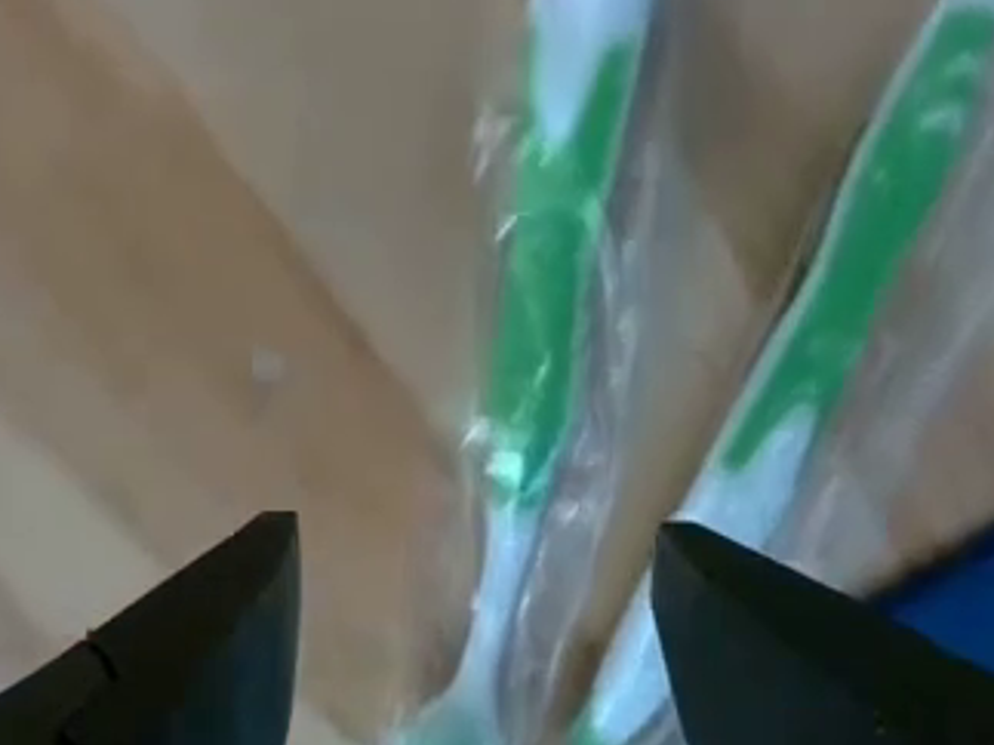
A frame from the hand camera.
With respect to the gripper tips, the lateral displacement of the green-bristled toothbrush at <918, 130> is 5.4 cm right.
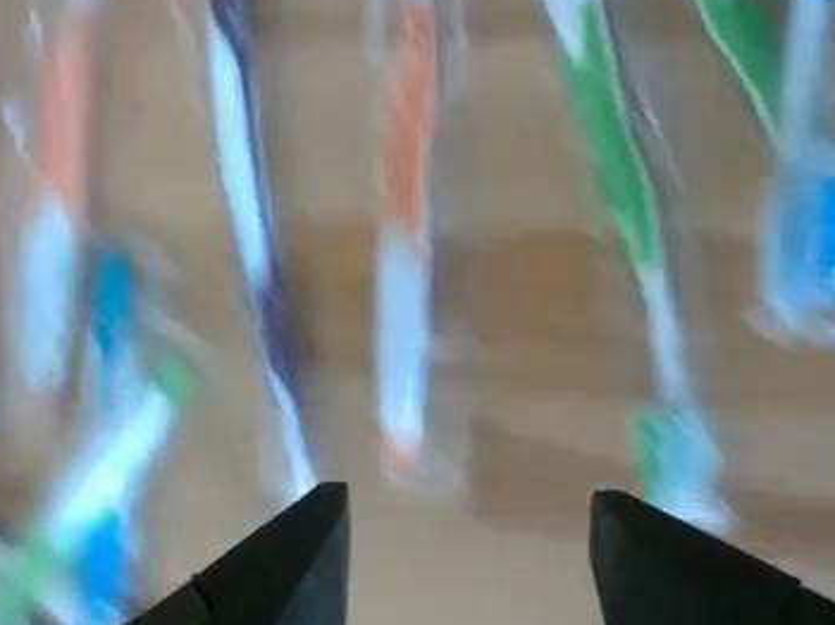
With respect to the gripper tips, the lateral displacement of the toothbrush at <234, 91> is 5.5 cm left.
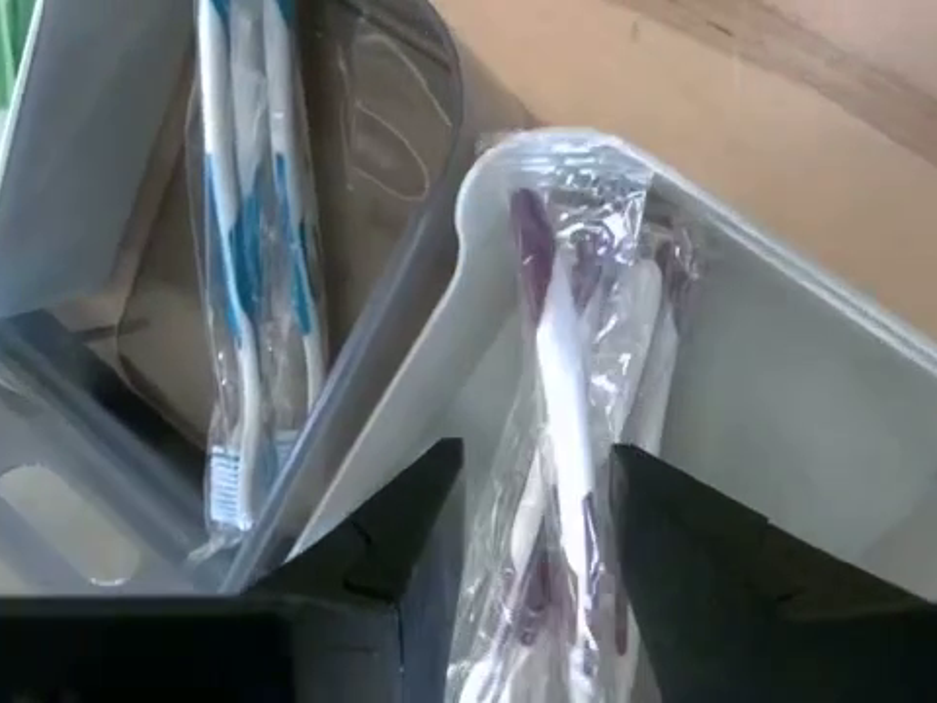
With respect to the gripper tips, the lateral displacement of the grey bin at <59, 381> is 17.1 cm left.
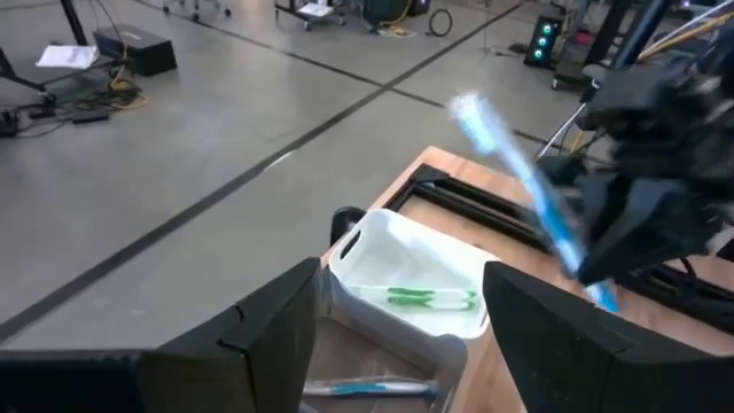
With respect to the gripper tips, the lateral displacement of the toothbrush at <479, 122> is 5.0 cm right.
